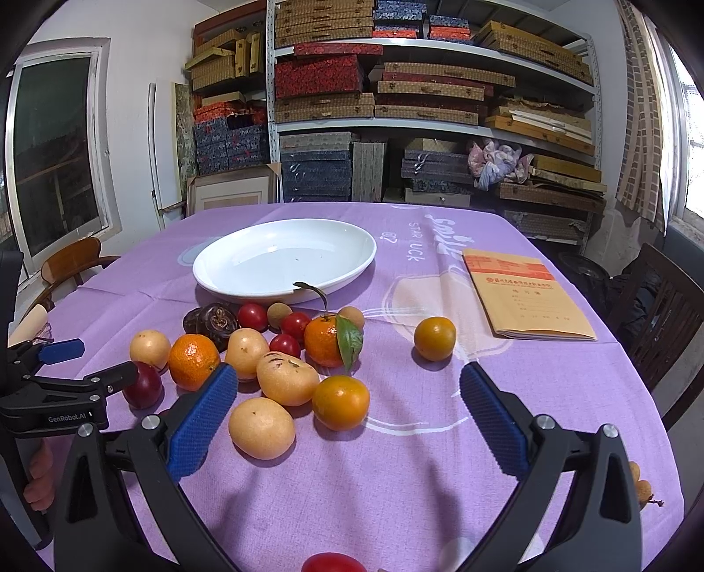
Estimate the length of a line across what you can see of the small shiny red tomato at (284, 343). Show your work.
Actual span ≈ 2.5 cm
Endpoints: (271, 340), (300, 348)
Apparent span = √((300 − 271)² + (348 − 340)²) = 30 px
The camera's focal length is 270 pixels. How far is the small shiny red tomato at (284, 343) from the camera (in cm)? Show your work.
Distance from the camera = focal length × actual span ÷ apparent span = 270 × 2.5 ÷ 30 = 22.5 cm
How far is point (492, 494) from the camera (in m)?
0.115
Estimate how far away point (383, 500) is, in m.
0.124
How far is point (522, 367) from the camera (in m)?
0.206
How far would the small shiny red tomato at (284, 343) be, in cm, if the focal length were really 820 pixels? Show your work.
Distance from the camera = focal length × actual span ÷ apparent span = 820 × 2.5 ÷ 30 = 68.3 cm
